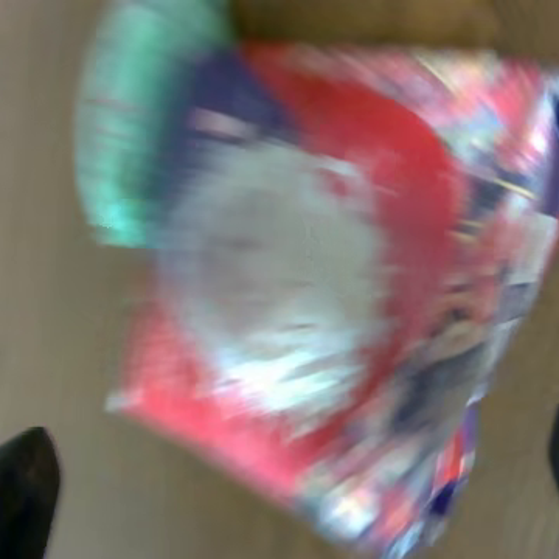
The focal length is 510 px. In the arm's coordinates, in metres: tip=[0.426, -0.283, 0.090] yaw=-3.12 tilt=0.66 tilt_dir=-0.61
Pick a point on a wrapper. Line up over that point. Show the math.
Wrapper: at (311, 373)
Spot straight below the gripper: (366, 411)
Gap right in the image ≈ -0.016 m
Gap up in the image ≈ 0.007 m
Image right, in the arm's axes = (cos(yaw), sin(yaw)) = (cos(-3.12), sin(-3.12)) = (-1.000, -0.022)
Image up, in the arm's axes = (-sin(yaw), cos(yaw)) = (0.022, -1.000)
Move = gap right × image right + gap up × image up = -0.016 × (-1.000, -0.022) + 0.007 × (0.022, -1.000) = (0.016, -0.007) m
Target = tip + move = (0.426, -0.283) + (0.016, -0.007) = (0.442, -0.290) m
Length of the move = √(0.016² + (-0.007)²) = 0.017 m
Lined up to begin with (within 0.02 m)? 0.017 < 0.02, so yes
